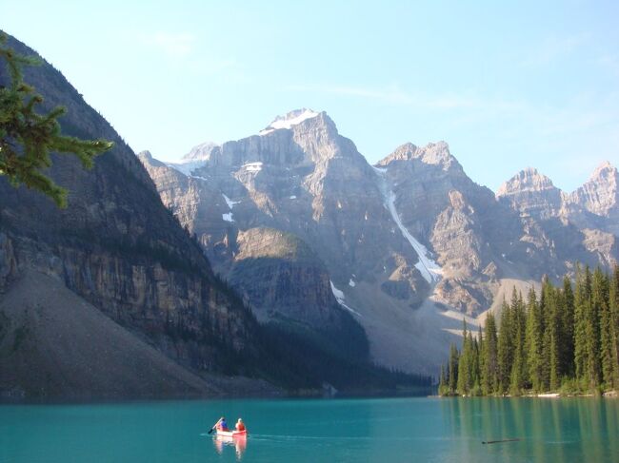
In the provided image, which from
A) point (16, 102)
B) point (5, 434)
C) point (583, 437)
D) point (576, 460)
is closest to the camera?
point (16, 102)

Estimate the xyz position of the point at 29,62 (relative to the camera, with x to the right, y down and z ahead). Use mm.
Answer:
(-4441, -2694, 11672)

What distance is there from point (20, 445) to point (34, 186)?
169 feet

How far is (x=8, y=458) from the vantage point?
50344 mm

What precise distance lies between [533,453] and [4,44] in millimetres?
44696

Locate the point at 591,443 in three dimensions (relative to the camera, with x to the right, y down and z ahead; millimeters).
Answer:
(19353, 14555, 50344)

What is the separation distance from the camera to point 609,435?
53.7 m

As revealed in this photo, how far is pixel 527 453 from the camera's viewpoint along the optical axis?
48719 millimetres

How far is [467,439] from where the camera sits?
60.4 meters

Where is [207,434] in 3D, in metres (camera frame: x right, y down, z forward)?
(-10.30, 20.42, 73.94)

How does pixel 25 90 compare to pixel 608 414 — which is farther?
pixel 608 414

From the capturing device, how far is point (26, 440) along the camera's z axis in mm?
60969

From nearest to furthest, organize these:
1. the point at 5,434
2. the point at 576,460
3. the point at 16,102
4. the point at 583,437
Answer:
the point at 16,102 → the point at 576,460 → the point at 583,437 → the point at 5,434

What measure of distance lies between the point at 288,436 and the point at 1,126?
6122cm

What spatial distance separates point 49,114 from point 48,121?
13cm

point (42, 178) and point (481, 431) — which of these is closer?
point (42, 178)

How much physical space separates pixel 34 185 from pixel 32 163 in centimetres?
42

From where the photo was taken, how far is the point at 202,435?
237 ft

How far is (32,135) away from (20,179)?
0.99 meters

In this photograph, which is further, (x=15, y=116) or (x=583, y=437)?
(x=583, y=437)

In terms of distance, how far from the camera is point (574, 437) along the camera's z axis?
5475cm

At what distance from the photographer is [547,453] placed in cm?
4791

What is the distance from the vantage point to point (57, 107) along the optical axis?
12.2m
